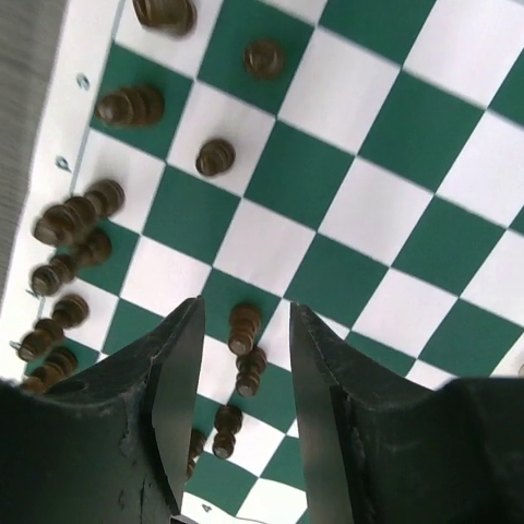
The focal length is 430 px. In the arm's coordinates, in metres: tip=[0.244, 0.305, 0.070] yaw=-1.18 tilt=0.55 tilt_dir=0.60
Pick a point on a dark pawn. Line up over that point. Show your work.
Dark pawn: at (227, 419)
Spot straight below the gripper: (261, 261)
Error right in the image: about -0.017 m
Error up in the image: about -0.088 m
Image right, in the arm's axes = (cos(yaw), sin(yaw)) = (cos(-1.18), sin(-1.18)) = (0.381, -0.925)
Image up, in the arm's axes = (-sin(yaw), cos(yaw)) = (0.925, 0.381)
Move = error right * image right + error up * image up = -0.017 * (0.381, -0.925) + (-0.088) * (0.925, 0.381) = (-0.088, -0.018) m
New position = tip + move = (0.244, 0.305) + (-0.088, -0.018) = (0.156, 0.287) m
Distance to move = sqrt((-0.088)^2 + (-0.018)^2) = 0.090 m
Lined up to begin with (within 0.02 m)? 0.090 >= 0.02, so no
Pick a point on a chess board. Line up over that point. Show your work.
Chess board: at (409, 191)
Spot straight below the gripper: (261, 261)
Error right in the image: about 0.063 m
Error up in the image: about 0.035 m
Image right, in the arm's axes = (cos(yaw), sin(yaw)) = (cos(-1.18), sin(-1.18)) = (0.381, -0.925)
Image up, in the arm's axes = (-sin(yaw), cos(yaw)) = (0.925, 0.381)
Move = error right * image right + error up * image up = 0.063 * (0.381, -0.925) + 0.035 * (0.925, 0.381) = (0.056, -0.045) m
New position = tip + move = (0.244, 0.305) + (0.056, -0.045) = (0.300, 0.260) m
Distance to move = sqrt(0.056^2 + (-0.045)^2) = 0.072 m
Lined up to begin with (within 0.02 m)? 0.072 >= 0.02, so no
